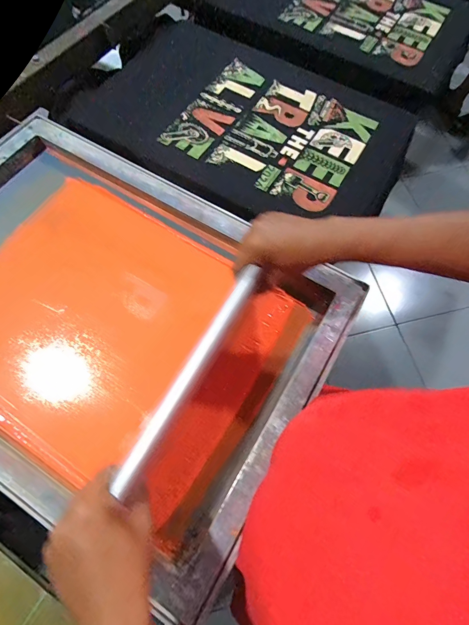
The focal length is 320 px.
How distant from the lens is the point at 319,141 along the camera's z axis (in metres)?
0.637

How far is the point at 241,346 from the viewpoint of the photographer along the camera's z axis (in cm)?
47.0

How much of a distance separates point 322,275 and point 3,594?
0.554 meters

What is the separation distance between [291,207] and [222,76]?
36.4 centimetres

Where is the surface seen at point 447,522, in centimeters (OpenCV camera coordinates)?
(12.4, 12.2, 18.8)

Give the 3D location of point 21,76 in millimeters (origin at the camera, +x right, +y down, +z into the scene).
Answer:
(-421, -467, 639)

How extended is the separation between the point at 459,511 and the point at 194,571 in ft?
0.967

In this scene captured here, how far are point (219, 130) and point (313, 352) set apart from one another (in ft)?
1.555

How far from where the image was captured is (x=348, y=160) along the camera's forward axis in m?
0.616

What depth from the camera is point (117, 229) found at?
0.543 metres

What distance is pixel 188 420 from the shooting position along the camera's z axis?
1.396 feet

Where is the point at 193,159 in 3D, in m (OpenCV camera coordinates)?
(-0.077, -0.290, 0.610)

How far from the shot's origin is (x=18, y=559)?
14.75 inches

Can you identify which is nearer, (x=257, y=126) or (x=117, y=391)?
(x=117, y=391)

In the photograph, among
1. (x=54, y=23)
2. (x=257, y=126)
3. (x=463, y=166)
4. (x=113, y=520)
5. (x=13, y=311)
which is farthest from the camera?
(x=463, y=166)

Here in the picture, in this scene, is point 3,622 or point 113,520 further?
point 3,622

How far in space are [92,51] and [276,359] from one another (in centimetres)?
77.5

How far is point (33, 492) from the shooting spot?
370 millimetres

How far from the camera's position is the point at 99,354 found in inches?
18.15

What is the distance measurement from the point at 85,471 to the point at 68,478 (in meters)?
0.020

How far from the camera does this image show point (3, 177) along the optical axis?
0.560 metres

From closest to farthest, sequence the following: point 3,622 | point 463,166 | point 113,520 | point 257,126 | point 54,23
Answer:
point 113,520, point 3,622, point 257,126, point 54,23, point 463,166

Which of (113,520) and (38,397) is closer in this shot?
(113,520)
